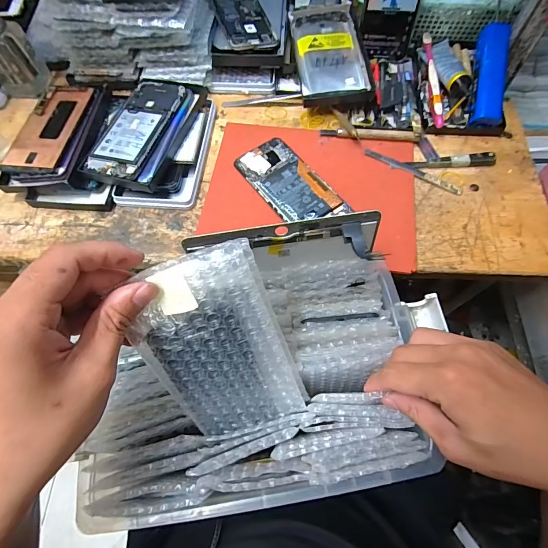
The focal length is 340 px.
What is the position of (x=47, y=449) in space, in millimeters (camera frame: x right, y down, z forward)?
(-111, 86, 169)

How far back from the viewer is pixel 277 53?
0.465 metres

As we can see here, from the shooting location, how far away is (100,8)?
416mm

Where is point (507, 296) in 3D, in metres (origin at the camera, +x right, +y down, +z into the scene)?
(0.377, 0.036, 0.542)

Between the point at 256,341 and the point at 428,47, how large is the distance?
0.497 meters

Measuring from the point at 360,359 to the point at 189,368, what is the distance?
0.144 metres

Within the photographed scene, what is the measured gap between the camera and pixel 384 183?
1.374ft

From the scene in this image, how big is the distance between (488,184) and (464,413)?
1.042 feet

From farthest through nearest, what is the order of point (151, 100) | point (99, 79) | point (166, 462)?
point (99, 79) → point (151, 100) → point (166, 462)

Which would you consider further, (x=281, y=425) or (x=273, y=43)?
(x=273, y=43)

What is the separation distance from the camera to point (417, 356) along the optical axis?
0.258 m

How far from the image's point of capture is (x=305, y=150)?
44.4cm

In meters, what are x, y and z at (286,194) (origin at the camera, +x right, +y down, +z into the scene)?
(0.016, -0.096, 0.408)

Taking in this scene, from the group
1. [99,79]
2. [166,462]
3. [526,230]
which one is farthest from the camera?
[99,79]

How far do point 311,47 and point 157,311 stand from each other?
425mm

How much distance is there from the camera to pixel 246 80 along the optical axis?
0.486 meters

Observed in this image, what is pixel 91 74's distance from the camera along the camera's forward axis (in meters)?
0.485

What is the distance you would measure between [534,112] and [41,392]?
0.779m

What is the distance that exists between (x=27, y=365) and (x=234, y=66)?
1.545 ft

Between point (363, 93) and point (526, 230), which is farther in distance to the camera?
point (363, 93)

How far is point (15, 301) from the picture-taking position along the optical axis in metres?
0.164

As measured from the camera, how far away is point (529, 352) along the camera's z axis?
49.8 cm

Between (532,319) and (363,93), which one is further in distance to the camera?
(532,319)
